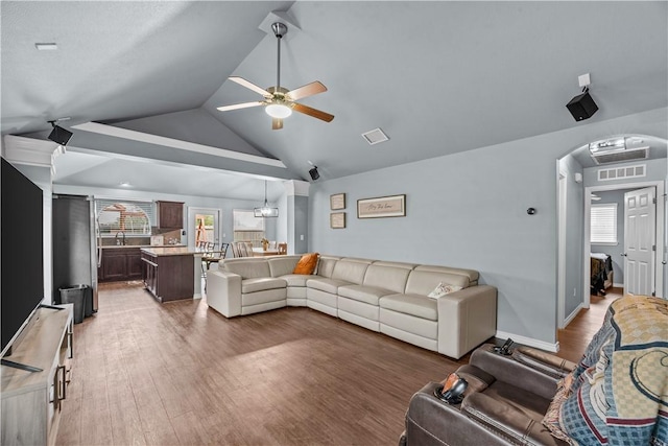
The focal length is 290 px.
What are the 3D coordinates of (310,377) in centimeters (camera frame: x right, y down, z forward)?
(-21, 141, 265)

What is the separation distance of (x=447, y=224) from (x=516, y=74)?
2.03 metres

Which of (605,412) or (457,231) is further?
(457,231)

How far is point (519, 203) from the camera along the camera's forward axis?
137 inches

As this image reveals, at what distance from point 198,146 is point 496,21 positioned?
4.55 m

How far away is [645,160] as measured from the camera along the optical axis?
4.21m

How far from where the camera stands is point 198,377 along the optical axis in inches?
104

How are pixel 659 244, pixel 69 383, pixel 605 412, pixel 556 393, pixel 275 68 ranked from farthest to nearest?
pixel 659 244 > pixel 275 68 > pixel 69 383 > pixel 556 393 > pixel 605 412

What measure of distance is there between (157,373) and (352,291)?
2.43m

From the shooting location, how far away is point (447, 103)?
131 inches

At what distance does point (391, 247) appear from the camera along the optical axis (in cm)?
494

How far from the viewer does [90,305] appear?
4434 millimetres

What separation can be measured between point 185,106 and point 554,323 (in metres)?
5.88

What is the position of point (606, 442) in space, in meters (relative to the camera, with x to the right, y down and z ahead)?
(0.83, 0.67, 0.89)

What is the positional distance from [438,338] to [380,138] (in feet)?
9.23

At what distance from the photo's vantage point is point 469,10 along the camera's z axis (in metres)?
2.31

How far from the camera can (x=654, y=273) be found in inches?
174

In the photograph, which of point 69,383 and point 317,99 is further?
point 317,99

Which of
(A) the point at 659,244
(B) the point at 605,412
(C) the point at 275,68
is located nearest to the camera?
(B) the point at 605,412

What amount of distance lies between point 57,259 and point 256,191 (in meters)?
5.83

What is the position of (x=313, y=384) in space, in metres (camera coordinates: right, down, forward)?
(-0.18, 1.41, 2.53)

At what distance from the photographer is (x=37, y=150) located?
11.5 ft

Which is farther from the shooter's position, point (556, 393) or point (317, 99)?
point (317, 99)
